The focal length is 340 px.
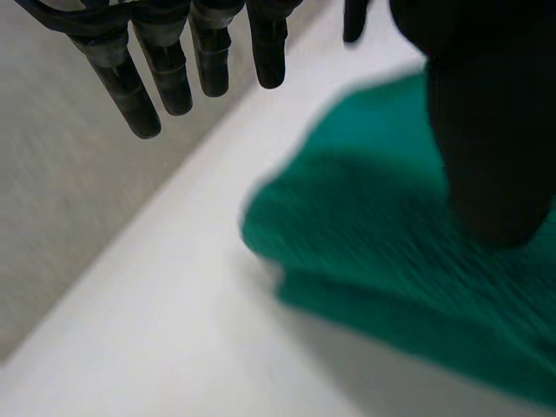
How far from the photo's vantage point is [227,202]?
15.41 inches

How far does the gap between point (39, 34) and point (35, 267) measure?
373mm

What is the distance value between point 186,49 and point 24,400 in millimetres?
583

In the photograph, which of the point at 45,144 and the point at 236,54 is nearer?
the point at 45,144

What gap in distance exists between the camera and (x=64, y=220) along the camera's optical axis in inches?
22.85

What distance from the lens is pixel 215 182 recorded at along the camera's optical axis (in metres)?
0.470

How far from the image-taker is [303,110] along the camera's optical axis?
1.406 ft

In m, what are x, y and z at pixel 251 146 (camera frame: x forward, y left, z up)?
(0.468, 0.037, 0.089)

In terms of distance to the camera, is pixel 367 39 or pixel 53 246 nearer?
pixel 367 39

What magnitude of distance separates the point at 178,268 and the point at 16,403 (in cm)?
27.2

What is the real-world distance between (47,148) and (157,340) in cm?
43.6

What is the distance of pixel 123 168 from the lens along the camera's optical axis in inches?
24.14

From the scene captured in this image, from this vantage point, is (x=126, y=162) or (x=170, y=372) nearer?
(x=170, y=372)

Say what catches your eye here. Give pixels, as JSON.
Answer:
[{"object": "green cloth", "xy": [382, 252]}]

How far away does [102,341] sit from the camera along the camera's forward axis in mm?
359

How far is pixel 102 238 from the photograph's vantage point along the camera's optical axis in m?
0.615

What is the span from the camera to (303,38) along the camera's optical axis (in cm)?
73.2

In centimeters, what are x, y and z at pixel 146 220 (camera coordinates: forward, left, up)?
(58.2, 22.6, -1.5)
